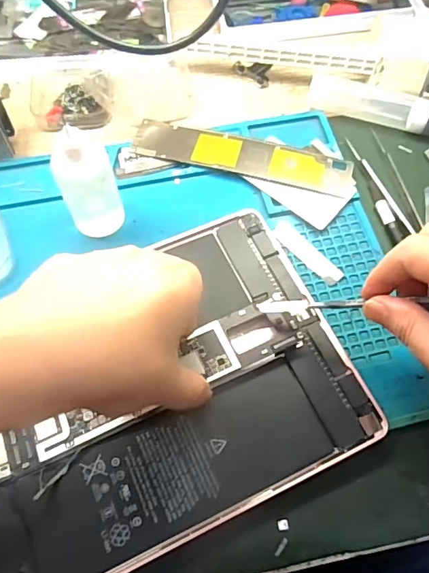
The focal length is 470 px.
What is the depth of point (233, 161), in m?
0.35
